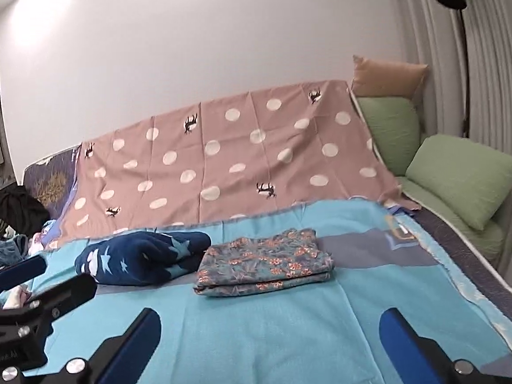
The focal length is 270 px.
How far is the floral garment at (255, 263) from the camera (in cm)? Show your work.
Real size ≈ 22.3 cm
Edges: (197, 274), (325, 252)
Apparent size = sqrt((325 - 197)^2 + (274 - 252)^2) = 130 px
Distance = focal length * real size / apparent size = 270 * 22.3 / 130 = 46.3 cm
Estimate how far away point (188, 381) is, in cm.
26.5
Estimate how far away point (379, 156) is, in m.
1.064
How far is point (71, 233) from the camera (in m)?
0.883
